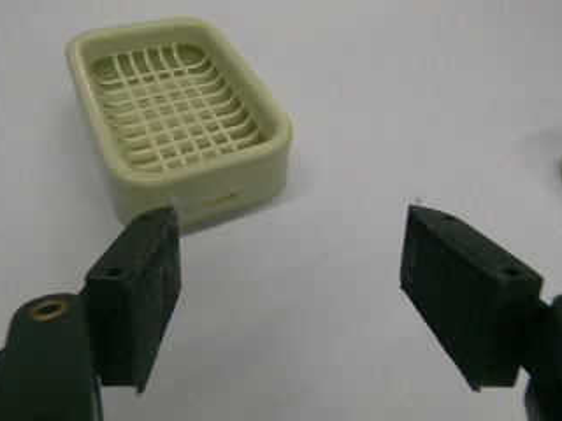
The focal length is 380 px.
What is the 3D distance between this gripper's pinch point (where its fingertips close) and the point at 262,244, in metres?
0.059

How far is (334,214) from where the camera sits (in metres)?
0.189

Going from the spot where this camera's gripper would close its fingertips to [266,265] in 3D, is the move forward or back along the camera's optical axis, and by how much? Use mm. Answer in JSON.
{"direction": "forward", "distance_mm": 52}

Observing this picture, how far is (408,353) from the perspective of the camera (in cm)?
15.2

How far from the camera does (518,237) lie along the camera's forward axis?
0.646 feet

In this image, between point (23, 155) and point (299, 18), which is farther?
point (299, 18)

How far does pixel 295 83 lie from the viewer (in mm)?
251

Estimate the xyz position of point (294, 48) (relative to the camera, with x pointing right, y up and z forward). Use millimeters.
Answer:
(9, 118, 278)

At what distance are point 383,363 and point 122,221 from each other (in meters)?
0.123

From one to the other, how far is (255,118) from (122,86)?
0.081 meters

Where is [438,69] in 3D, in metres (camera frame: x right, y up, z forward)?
(0.113, 0.103, 0.285)

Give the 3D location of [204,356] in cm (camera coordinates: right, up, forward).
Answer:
(-2.8, -5.4, 13.9)

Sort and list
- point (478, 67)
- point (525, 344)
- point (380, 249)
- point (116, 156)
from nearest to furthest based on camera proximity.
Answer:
point (525, 344), point (116, 156), point (380, 249), point (478, 67)

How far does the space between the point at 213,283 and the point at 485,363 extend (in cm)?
10.6

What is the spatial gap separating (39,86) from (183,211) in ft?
0.448

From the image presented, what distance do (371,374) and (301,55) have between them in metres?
0.215

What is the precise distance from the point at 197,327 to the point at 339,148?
12.7cm

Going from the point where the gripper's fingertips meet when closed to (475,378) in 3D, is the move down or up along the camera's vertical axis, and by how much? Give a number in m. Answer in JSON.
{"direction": "down", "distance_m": 0.025}

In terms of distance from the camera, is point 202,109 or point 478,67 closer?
point 202,109

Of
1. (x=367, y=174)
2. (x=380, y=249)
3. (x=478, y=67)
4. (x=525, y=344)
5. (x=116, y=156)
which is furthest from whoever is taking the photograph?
(x=478, y=67)

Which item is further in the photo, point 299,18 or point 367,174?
point 299,18

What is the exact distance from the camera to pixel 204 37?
21.8cm

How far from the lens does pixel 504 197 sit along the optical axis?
21.4 centimetres

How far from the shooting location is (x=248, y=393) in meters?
0.133

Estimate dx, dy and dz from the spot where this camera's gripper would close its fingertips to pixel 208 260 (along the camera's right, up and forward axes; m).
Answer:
(-0.032, -0.014, 0.049)

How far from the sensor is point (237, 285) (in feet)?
0.519

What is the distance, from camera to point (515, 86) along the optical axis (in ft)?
0.934
